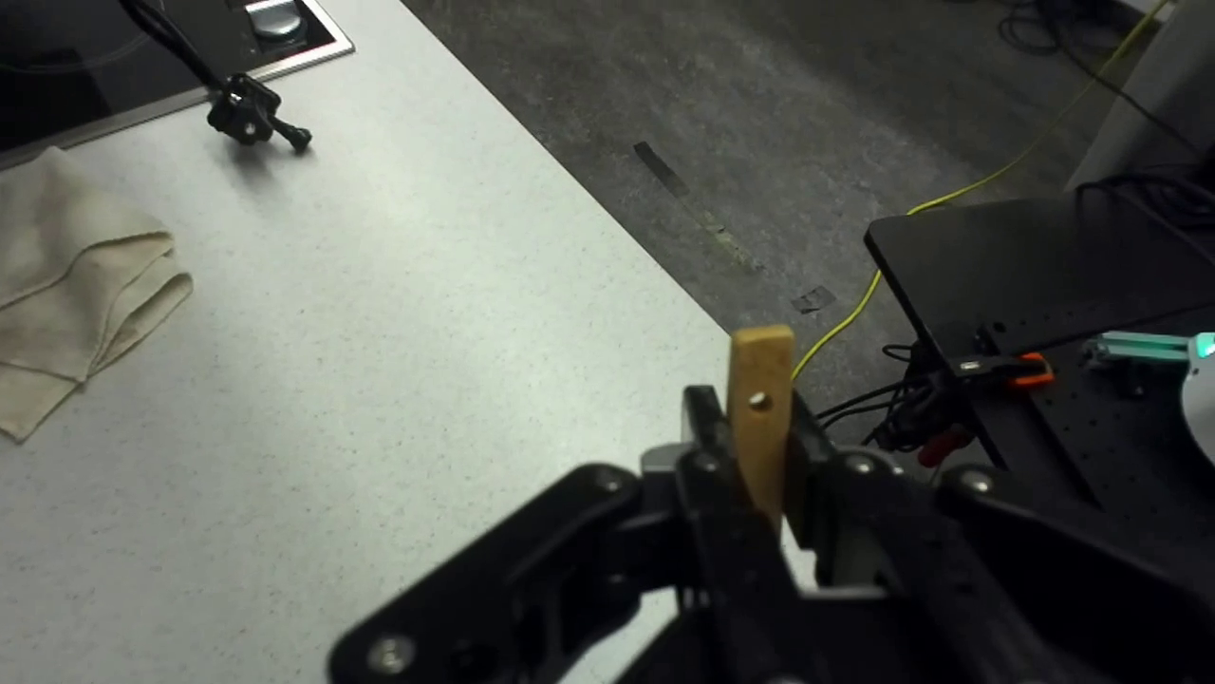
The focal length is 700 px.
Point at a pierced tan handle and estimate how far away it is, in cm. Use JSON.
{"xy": [761, 345], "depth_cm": 14.4}
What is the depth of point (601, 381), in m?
0.437
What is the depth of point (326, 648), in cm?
34.4
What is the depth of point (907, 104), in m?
2.058
